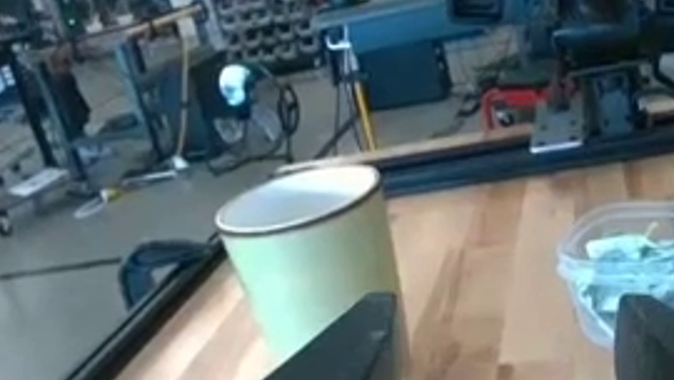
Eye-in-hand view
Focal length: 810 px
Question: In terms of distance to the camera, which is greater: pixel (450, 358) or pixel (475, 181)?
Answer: Farther: pixel (475, 181)

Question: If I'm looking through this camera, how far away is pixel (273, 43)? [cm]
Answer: The depth is 347.6 cm.

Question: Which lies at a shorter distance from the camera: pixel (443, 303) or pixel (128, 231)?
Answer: Pixel (443, 303) is nearer the lens.

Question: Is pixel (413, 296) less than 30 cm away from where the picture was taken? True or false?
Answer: false

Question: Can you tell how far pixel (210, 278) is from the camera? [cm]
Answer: Depth: 54.2 cm.

